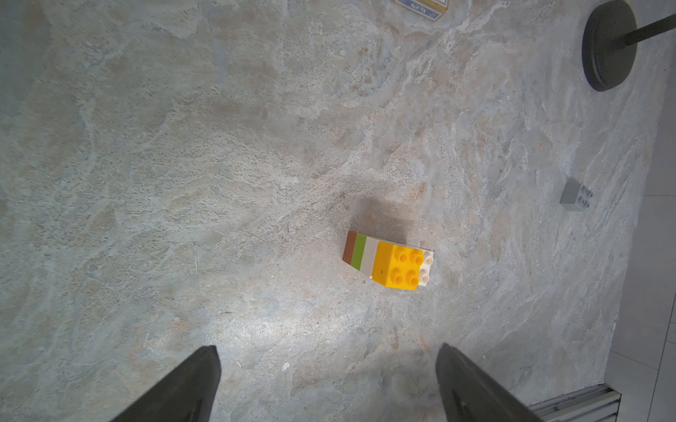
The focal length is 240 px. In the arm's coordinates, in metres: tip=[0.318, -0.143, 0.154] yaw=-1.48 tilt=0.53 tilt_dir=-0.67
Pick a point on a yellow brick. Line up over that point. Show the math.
Yellow brick: pixel (398, 261)
Spot straight below the gripper: (273, 265)
Error right in the image: about 0.081 m
Error up in the image: about 0.014 m
Image right, in the arm's axes = (cos(yaw), sin(yaw)) = (cos(-1.48), sin(-1.48)) = (0.091, -0.996)
Image up, in the arm's axes = (-sin(yaw), cos(yaw)) = (0.996, 0.091)
Move = error right * image right + error up * image up = 0.081 * (0.091, -0.996) + 0.014 * (0.996, 0.091) = (0.021, -0.079) m
New position = tip + move = (0.318, -0.143) + (0.021, -0.079) = (0.339, -0.222) m
Distance to move = sqrt(0.021^2 + (-0.079)^2) = 0.082 m
Lined up already (within 0.02 m)? 0.082 >= 0.02, so no
